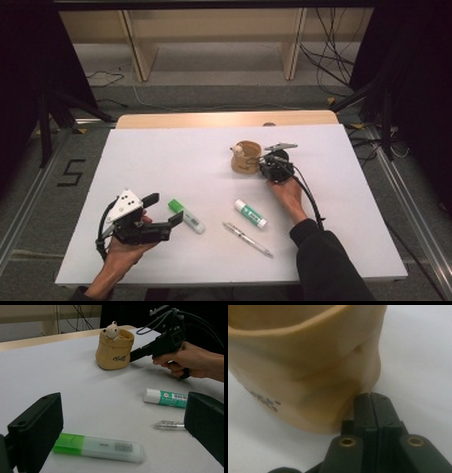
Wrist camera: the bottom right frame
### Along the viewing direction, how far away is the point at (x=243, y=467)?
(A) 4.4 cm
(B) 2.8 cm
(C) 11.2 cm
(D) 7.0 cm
C

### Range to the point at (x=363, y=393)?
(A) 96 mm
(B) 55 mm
A

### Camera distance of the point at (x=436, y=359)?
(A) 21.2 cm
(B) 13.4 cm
B

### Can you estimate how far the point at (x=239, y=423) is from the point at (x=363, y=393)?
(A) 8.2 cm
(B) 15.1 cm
A

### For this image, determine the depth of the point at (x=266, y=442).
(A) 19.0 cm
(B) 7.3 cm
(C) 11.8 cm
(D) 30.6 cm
C

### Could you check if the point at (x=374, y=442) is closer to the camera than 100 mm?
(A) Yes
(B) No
A

